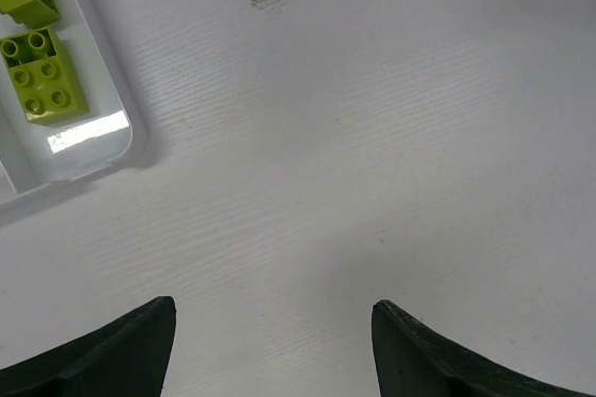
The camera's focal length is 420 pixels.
<question>To push the white compartmented tray at pixel 4,161 out of the shot without it ever being centred, should the camera turn right or left?</question>
<answer>right</answer>
<question>Which half, bottom or top, does the white compartmented tray at pixel 4,161 occupy after the frame is given a three-quarter turn anticlockwise?</question>
<answer>top</answer>
